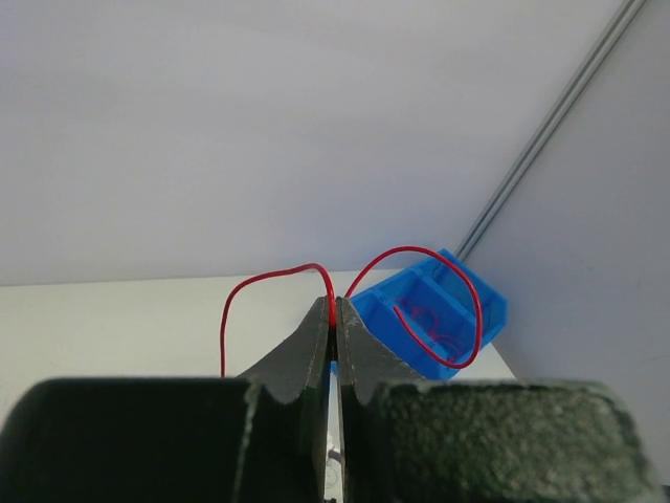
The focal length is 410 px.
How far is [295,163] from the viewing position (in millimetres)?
766

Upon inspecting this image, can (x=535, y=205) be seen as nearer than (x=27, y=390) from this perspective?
No

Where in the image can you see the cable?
(274,274)

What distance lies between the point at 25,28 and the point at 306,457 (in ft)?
2.099

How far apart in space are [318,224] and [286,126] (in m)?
0.255

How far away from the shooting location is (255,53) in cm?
60.0

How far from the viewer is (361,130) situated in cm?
76.4

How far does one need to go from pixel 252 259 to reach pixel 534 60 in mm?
698

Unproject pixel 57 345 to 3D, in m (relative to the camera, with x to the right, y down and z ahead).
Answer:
(-0.471, 0.146, 0.682)

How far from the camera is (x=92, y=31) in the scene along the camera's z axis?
51.1 cm

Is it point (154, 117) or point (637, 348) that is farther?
point (637, 348)

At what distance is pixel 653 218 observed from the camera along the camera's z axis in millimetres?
756

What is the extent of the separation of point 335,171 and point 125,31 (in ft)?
1.357

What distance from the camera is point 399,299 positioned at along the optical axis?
3.280ft

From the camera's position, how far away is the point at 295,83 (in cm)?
65.4

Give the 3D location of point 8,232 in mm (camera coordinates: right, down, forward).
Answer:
(-533, -42, 659)

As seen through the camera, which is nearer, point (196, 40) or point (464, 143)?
point (196, 40)

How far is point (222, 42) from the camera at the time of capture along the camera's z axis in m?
0.572
